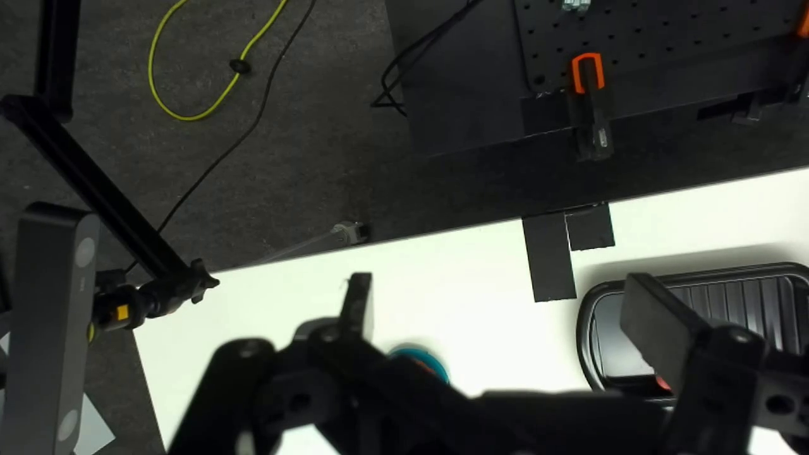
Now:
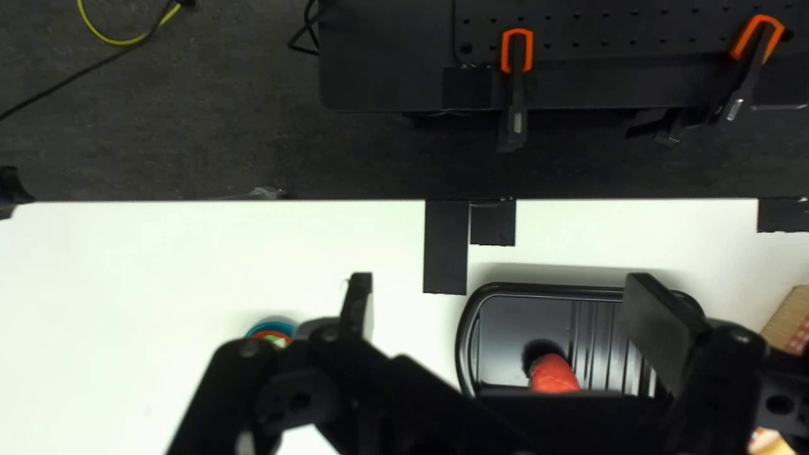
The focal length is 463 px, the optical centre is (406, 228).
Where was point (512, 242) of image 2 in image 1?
[612, 243]
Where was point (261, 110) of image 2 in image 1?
[326, 153]
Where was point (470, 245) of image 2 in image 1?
[572, 252]
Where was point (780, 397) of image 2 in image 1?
on the gripper
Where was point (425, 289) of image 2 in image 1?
[536, 299]
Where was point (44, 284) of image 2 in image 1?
[203, 346]
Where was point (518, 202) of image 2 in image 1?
[610, 205]
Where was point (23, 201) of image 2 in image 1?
[211, 285]
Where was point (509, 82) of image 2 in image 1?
[586, 102]
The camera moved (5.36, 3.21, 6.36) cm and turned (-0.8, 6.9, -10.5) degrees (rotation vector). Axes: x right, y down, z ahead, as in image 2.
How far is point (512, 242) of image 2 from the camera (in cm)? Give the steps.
Same point in image 1: (612, 243)
Lens distortion: small
Corrected for the turn = (612, 243) rotated by (0.8, -6.9, 10.5) degrees = (543, 267)
Shift in x = 543 - 512 = 31 px
Pixels from centre = 543 - 406 = 137 px
Depth = (focal length * move right - pixels from centre * move ahead) / shift = (463 * 5.36 - 137 * 6.36) / 31 = (2481.68 - 871.32) / 31 = 1610.36 / 31 = 51.9 cm
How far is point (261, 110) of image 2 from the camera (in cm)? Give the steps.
Same point in image 1: (326, 153)
Lens distortion: small
Corrected for the turn = (326, 153) rotated by (0.8, -6.9, 10.5) degrees = (283, 125)
Shift in x = 283 - 261 = 22 px
Pixels from centre = 283 - 406 = -123 px
Depth = (focal length * move right - pixels from centre * move ahead) / shift = (463 * 5.36 - (-123) * 6.36) / 22 = (2481.68 - (-782.28)) / 22 = 3263.96 / 22 = 148.4 cm
